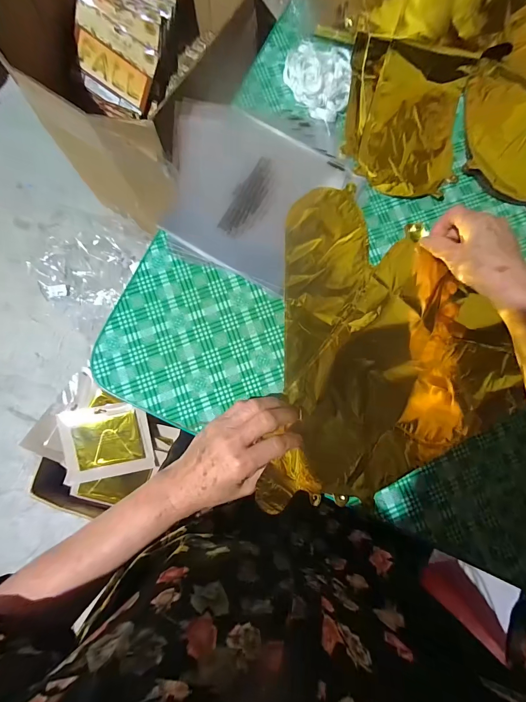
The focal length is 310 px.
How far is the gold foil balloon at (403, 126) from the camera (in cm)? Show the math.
Edges: (420, 40), (387, 195)
Real size ≈ 21.9 cm
Apparent size = √((420 - 387)² + (195 - 40)²) = 158 px
Distance = focal length · real size / apparent size = 310 · 21.9 / 158 = 43.0 cm
